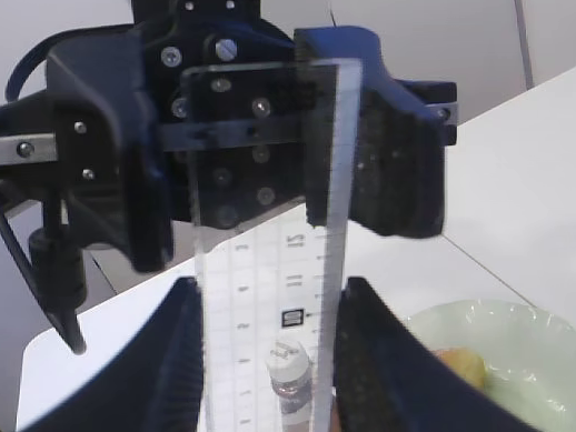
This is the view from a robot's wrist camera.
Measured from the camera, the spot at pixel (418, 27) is 128.3 cm away.
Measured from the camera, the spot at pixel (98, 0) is 105.9 cm away.
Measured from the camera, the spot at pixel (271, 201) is 11.1 cm away.
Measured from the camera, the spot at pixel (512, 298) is 62.5 cm away.
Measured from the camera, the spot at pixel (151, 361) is 8.4 cm away.
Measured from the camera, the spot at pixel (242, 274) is 11.8 cm away.
